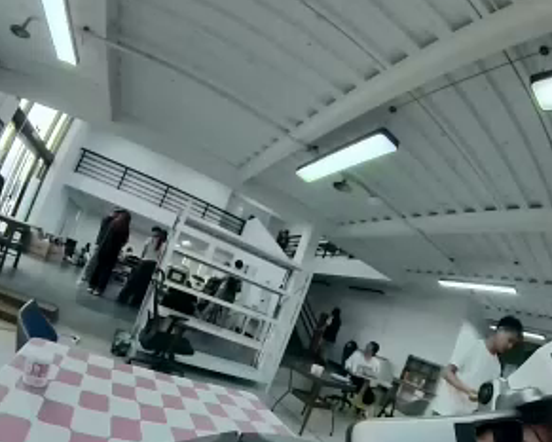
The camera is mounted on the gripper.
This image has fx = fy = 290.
[request] checking depth order, point (x=456, y=238) or point (x=35, y=165) nearer the camera?
[reply] point (x=456, y=238)
[request] Does point (x=54, y=101) lie farther from the camera than point (x=274, y=186)?
[reply] no
[request] Find the distance between point (x=245, y=143) and point (x=95, y=344).
[reply] about 3.07 m
[request] Looking at this photo, is point (x=95, y=344) or point (x=245, y=143) farther from where the picture was taken?
[reply] point (x=245, y=143)
[request] dist point (x=35, y=165) to point (x=456, y=238)?
[reply] about 7.03 m
